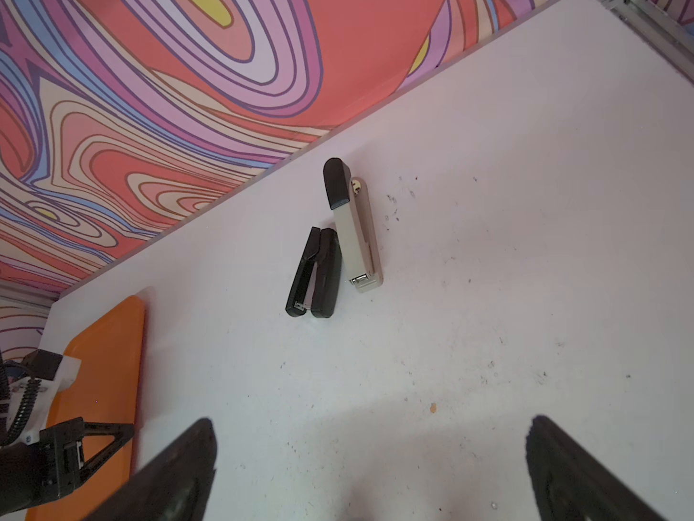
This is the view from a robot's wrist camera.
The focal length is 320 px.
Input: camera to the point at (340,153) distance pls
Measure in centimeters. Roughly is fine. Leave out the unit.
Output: 49
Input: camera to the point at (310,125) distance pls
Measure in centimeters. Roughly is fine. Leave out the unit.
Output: 54
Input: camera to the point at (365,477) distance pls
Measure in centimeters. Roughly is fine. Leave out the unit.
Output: 30
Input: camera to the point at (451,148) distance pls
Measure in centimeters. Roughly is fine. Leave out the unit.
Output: 39
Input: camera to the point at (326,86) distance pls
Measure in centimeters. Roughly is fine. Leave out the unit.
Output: 49
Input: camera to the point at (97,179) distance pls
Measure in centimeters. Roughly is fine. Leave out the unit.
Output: 58
